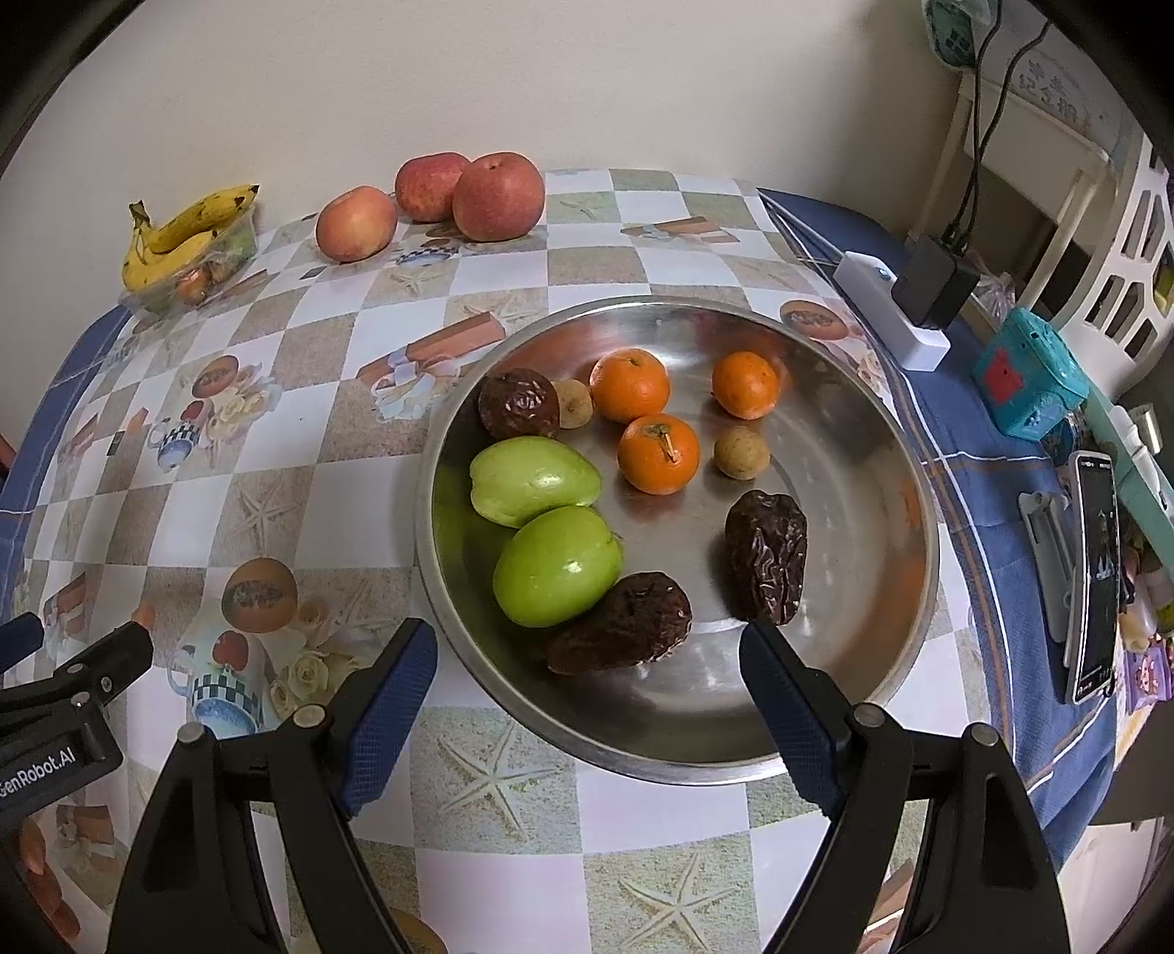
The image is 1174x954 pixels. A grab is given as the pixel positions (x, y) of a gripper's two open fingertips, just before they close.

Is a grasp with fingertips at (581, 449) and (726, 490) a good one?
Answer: Yes

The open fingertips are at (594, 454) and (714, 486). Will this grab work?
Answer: Yes

